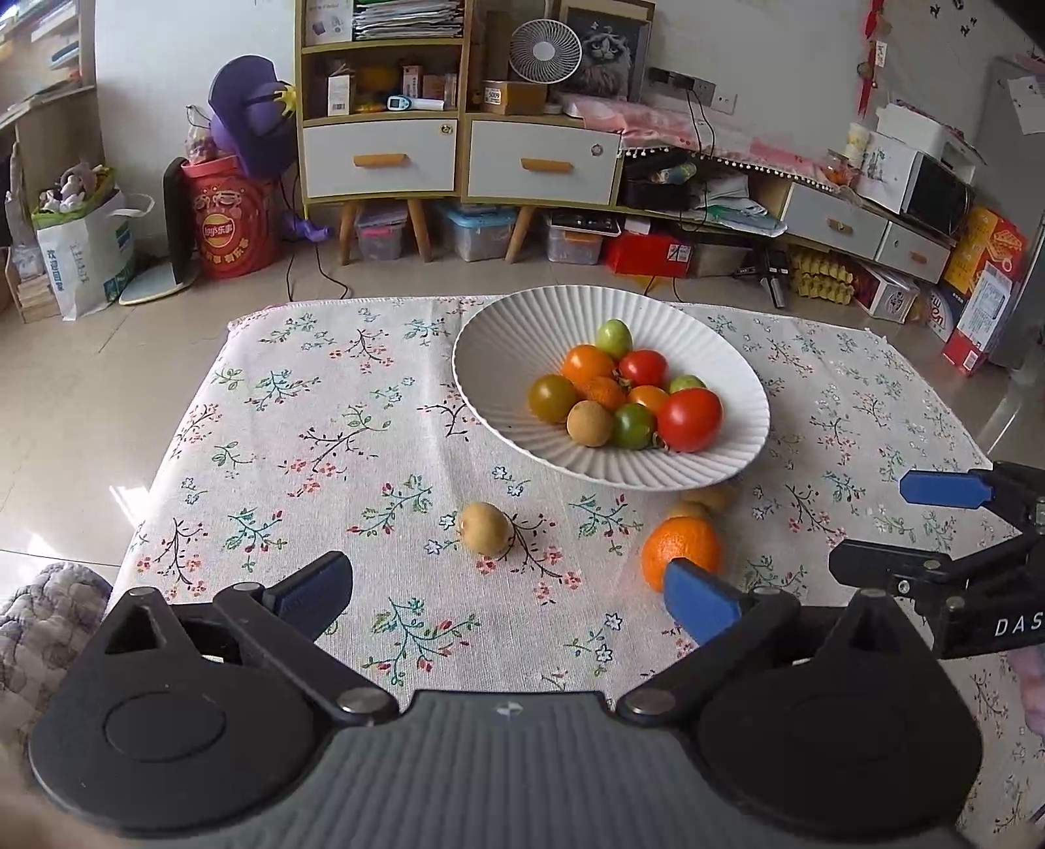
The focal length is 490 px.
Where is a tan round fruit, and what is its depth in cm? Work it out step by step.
Pixel: (589, 422)
Edges: (569, 413), (611, 435)
Size in the image = sqrt((611 - 569)^2 + (435 - 413)^2) = 47 px
True size ≈ 2.7 cm
Depth = focal length * true size / size in the image = 490 * 2.7 / 47 = 28.1 cm
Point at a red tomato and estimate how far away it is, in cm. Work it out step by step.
Pixel: (691, 414)
Edges: (690, 388), (690, 452)
Size in the image = 452 - 388 = 64 px
True size ≈ 3.6 cm
Depth = focal length * true size / size in the image = 490 * 3.6 / 64 = 27.6 cm
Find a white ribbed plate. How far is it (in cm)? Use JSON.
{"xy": [516, 340], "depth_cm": 33.9}
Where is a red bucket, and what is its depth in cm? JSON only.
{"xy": [230, 204], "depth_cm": 97.8}
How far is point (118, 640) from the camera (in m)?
0.063
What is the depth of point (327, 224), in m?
1.107
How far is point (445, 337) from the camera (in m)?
0.374
